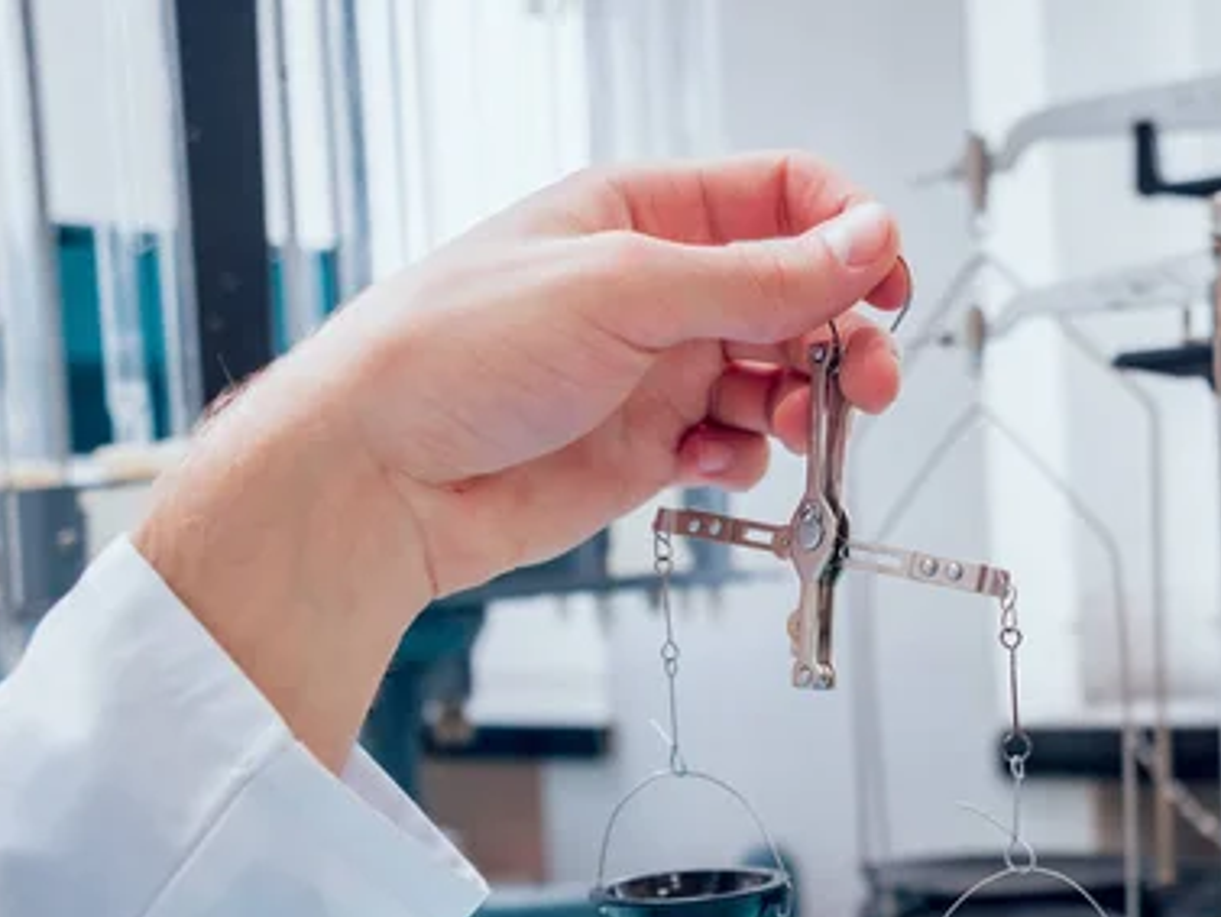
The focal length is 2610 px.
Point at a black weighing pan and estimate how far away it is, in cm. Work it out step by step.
Position in the image: (1025, 889)
Edges: (866, 879), (1151, 886)
Span in pixels = sqrt((1151 - 866)**2 + (886 - 879)**2) = 285 px
Physical span ~ 13.0 cm
Depth = focal length * physical span / span in pixels = 2610 * 13.0 / 285 = 119.1 cm
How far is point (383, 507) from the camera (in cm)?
83.4
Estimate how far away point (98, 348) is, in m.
1.155
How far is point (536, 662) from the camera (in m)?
1.697
